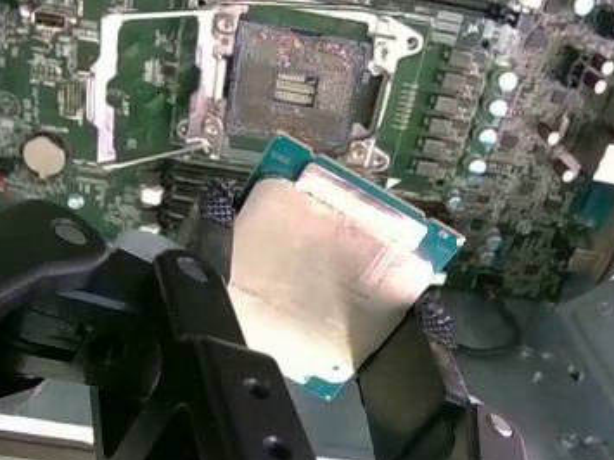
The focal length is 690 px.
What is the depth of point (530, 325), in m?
0.343
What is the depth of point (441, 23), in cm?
29.5
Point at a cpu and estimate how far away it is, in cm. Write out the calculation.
Pixel: (334, 263)
Endpoints: (232, 224), (400, 321)
Size in pixels = sqrt((400 - 232)^2 + (321 - 224)^2) = 194 px
True size: about 4.2 cm
Distance from the camera = focal length * true size / size in pixels = 690 * 4.2 / 194 = 14.9 cm
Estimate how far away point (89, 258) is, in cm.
10.2
